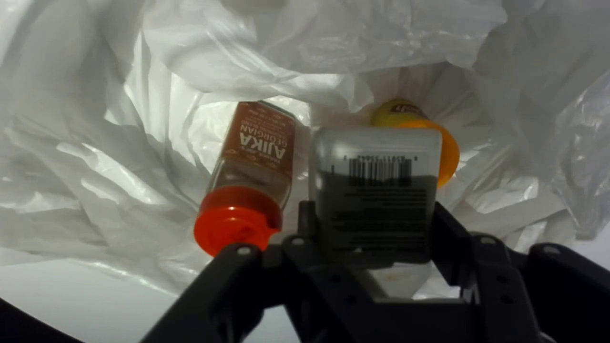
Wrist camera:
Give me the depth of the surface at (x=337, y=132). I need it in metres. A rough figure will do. 0.14 m.
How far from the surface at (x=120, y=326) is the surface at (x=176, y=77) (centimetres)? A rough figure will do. 41 cm.
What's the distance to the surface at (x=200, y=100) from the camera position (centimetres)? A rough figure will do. 24 cm.
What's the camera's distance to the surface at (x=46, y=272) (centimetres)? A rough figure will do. 41 cm.
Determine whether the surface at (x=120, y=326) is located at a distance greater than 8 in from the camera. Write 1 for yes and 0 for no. 1
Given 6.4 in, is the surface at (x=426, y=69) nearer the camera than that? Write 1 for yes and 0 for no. 0
